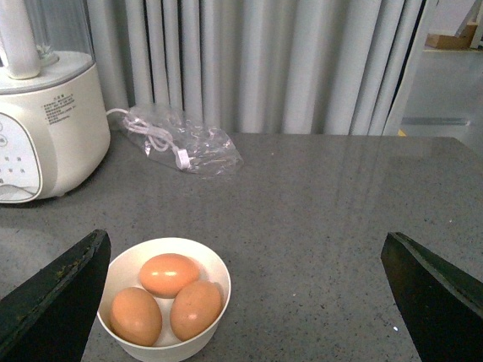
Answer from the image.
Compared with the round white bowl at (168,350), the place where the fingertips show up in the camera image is higher.
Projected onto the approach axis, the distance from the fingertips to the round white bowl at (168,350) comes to 2.9 in.
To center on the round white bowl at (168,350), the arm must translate left.
